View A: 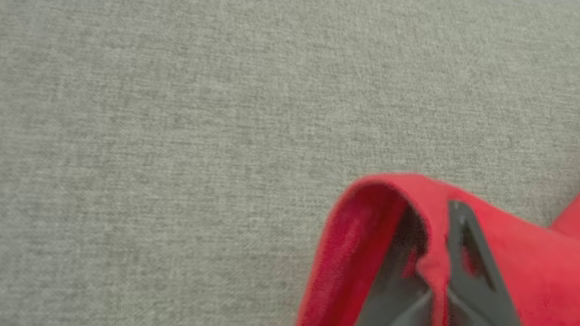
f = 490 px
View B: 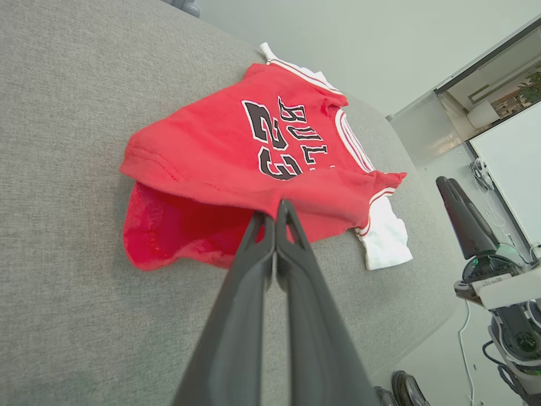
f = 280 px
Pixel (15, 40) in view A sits 18 centimetres from the camera.
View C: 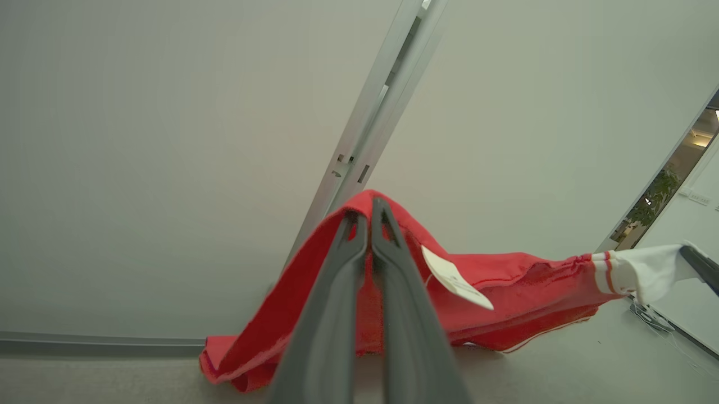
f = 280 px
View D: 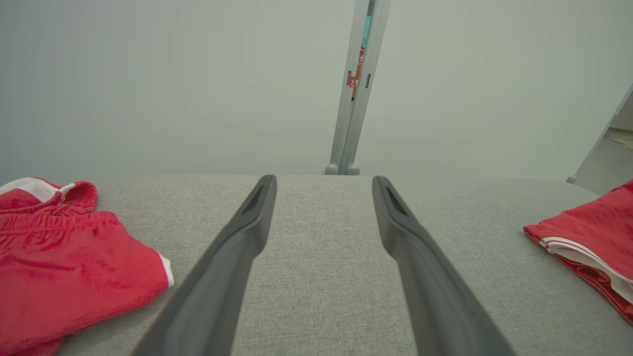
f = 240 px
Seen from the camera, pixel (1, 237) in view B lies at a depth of 14 centimetres.
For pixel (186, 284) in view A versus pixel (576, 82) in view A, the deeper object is pixel (576, 82) in view A.
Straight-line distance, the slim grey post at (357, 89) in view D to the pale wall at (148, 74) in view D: 49 centimetres.
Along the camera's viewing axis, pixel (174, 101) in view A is 17 centimetres out.
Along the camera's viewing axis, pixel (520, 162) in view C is 58 centimetres out.
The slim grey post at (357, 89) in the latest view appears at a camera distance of 63 centimetres.
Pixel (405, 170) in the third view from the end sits 60 centimetres from the camera.
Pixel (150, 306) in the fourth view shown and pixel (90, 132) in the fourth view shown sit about 60 centimetres from each other.
